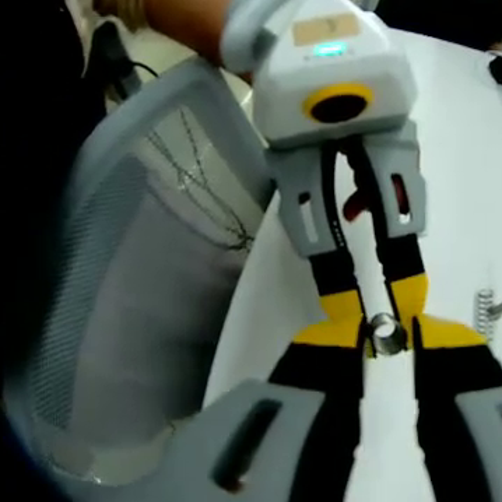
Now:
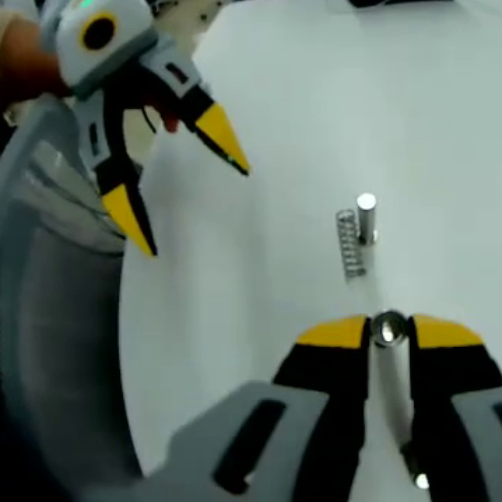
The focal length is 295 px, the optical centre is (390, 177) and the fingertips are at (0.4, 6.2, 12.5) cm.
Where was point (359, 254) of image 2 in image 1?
[490, 326]
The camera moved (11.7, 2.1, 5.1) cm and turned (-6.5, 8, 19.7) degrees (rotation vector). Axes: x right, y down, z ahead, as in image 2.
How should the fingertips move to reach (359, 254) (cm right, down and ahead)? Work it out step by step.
In image 1: (490, 326)
Lens distortion: too large to triangulate
Estimated depth ≈ 22.1 cm
Right of the camera ≈ -2.4 cm
Down from the camera ≈ 5.9 cm
From the fingertips = (right, down, depth) - fingertips = (-2.4, 5.9, 22.1) - (0.4, 6.2, 12.5) = (-2.8, -0.3, 9.6) cm
Between the fingers? no
